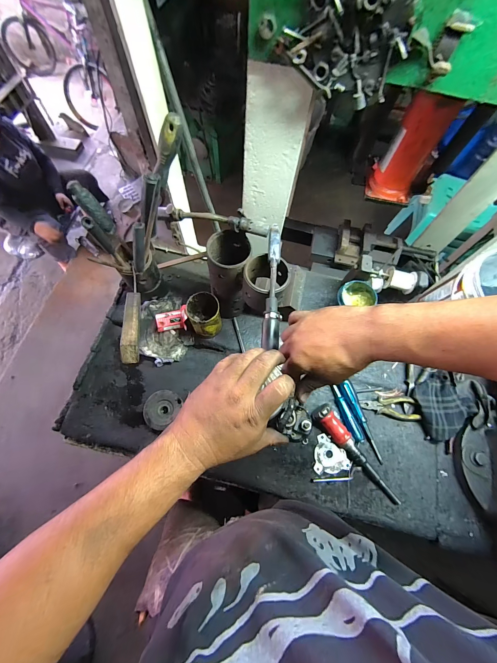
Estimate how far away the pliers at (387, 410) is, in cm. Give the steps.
Opposite edges: (361, 408), (415, 408)
Physical size across the view ~ 12.7 cm
Size in pixels = 415 - 361 = 54 px
Focal length ~ 270 px
Distance from the camera = focal length * physical size / size in pixels = 270 * 12.7 / 54 = 63.5 cm
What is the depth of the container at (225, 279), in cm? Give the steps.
Opposite edges: (229, 229), (229, 319)
Physical size across the view ~ 20.6 cm
Size in pixels = 319 - 229 = 90 px
Distance from the camera = focal length * physical size / size in pixels = 270 * 20.6 / 90 = 61.8 cm
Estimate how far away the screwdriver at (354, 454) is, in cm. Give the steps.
Opposite edges: (319, 407), (395, 505)
Physical size across the view ~ 27.3 cm
Size in pixels = sqrt((395 - 319)**2 + (505 - 407)**2) = 124 px
Distance from the camera = focal length * physical size / size in pixels = 270 * 27.3 / 124 = 59.4 cm
